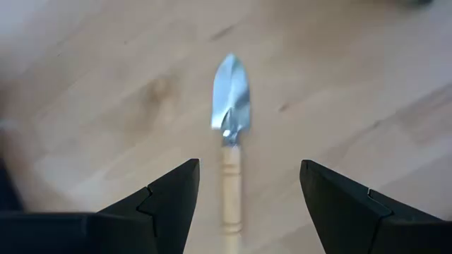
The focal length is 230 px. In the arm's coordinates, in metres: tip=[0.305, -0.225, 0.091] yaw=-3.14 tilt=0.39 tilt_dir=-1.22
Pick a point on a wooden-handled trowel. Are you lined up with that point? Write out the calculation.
Wooden-handled trowel: pixel (229, 142)
Going straight down, the gripper lands at: (254, 152)
Error right in the image: about -0.021 m
Error up in the image: about 0.009 m
Image right, in the arm's axes = (cos(yaw), sin(yaw)) = (cos(-3.14), sin(-3.14)) = (-1.000, -0.002)
Image up, in the arm's axes = (-sin(yaw), cos(yaw)) = (0.002, -1.000)
Move = error right * image right + error up * image up = -0.021 * (-1.000, -0.002) + 0.009 * (0.002, -1.000) = (0.021, -0.009) m
Goal = tip + move = (0.305, -0.225) + (0.021, -0.009) = (0.326, -0.234) m
Distance to move = sqrt(0.021^2 + (-0.009)^2) = 0.023 m
Lined up (within 0.02 m)? 0.023 >= 0.02, so no
